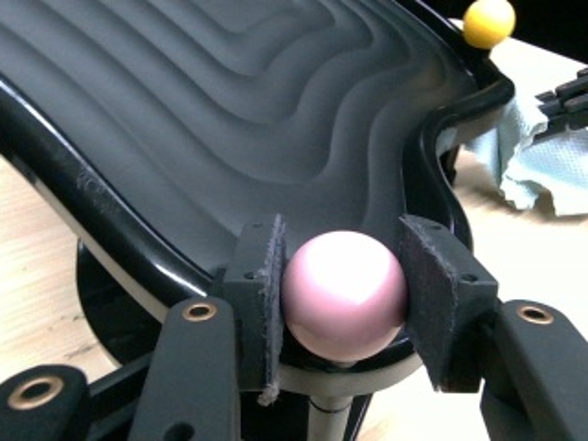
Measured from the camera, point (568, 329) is 6 cm away.
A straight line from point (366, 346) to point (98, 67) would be 16 cm long.
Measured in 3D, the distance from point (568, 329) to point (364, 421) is 16 cm.
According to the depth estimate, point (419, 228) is 9 cm from the camera.
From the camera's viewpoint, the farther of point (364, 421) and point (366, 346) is point (364, 421).
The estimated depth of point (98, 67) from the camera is 17 cm.
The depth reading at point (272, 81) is 21 cm.
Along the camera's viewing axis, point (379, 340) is 9 cm out.
